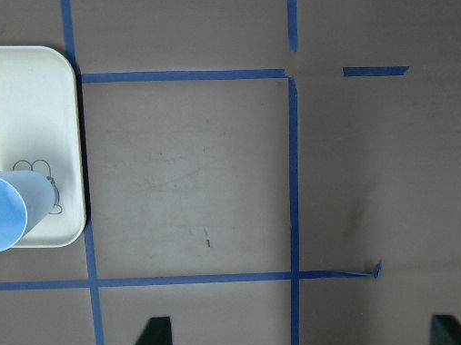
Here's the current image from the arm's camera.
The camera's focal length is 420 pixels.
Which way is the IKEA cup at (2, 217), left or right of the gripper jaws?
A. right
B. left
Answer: B
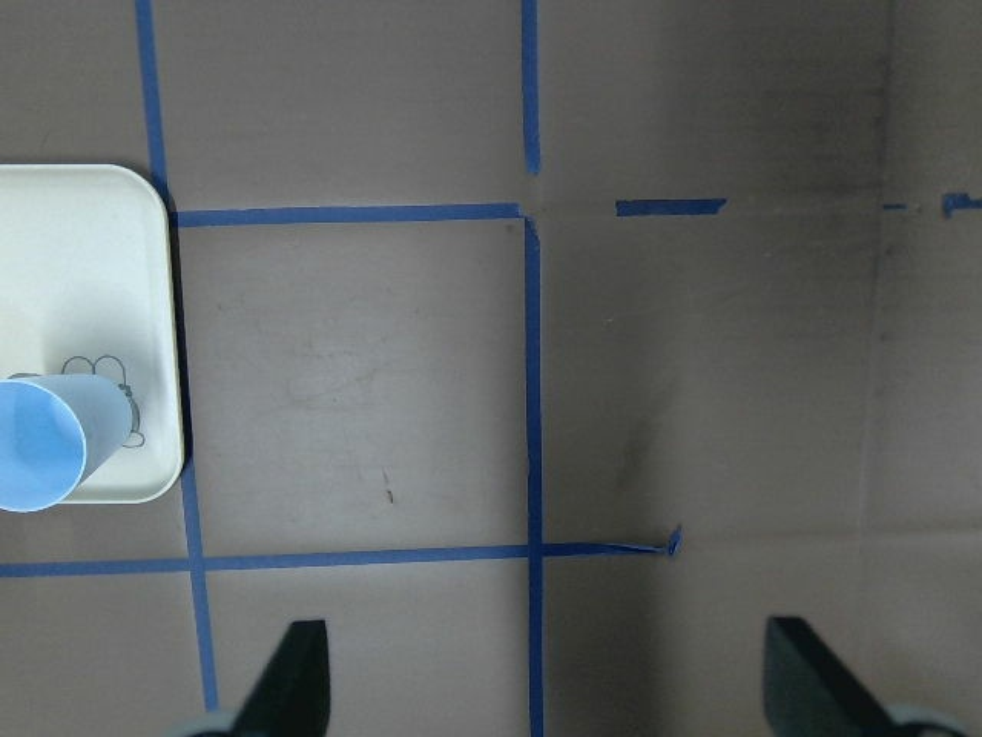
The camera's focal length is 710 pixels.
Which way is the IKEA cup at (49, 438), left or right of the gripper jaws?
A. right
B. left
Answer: B
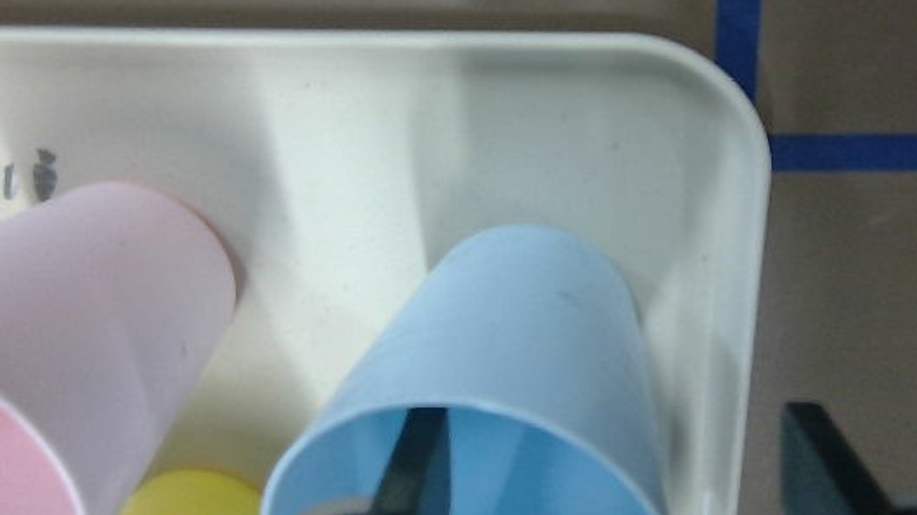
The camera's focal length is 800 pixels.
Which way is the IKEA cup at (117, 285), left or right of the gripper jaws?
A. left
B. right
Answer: A
